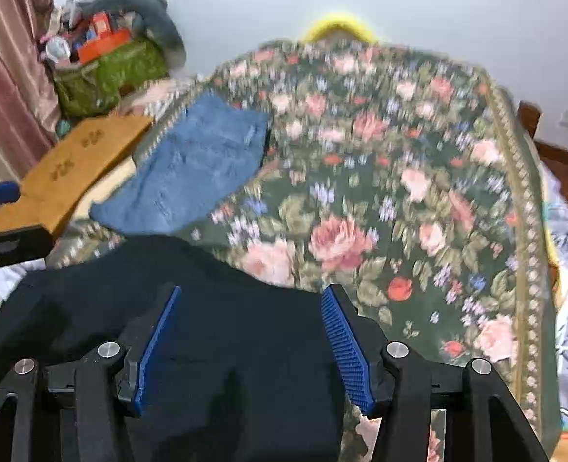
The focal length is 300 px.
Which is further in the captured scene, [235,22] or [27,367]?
[235,22]

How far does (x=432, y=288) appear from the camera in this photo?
0.292 meters

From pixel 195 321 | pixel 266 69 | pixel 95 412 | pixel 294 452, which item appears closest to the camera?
pixel 95 412

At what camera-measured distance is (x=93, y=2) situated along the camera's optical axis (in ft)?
3.328

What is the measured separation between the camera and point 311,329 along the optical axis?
8.78 inches

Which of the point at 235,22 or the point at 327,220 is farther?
the point at 235,22

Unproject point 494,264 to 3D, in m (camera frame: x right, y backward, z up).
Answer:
(0.256, -0.299, -0.043)

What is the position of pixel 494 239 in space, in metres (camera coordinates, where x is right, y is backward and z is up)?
(0.268, -0.314, -0.014)

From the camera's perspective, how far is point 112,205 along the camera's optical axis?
0.453 m

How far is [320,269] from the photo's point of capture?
290mm

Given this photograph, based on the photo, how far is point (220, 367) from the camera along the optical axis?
194mm

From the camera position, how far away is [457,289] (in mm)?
287

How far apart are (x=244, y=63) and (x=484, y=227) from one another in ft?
2.075

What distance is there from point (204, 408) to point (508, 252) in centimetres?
37.4

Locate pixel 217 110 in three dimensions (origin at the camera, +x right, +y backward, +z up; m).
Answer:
(-0.126, -0.547, 0.235)

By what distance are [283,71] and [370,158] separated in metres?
0.379

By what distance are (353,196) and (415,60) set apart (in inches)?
16.33

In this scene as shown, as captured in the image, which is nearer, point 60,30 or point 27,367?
point 27,367

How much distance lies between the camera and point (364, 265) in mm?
294

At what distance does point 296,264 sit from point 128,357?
222 millimetres

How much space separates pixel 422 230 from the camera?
314 millimetres

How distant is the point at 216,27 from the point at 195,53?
0.736 ft

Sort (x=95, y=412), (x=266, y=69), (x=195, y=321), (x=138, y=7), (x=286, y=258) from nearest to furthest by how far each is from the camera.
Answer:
1. (x=95, y=412)
2. (x=195, y=321)
3. (x=286, y=258)
4. (x=266, y=69)
5. (x=138, y=7)
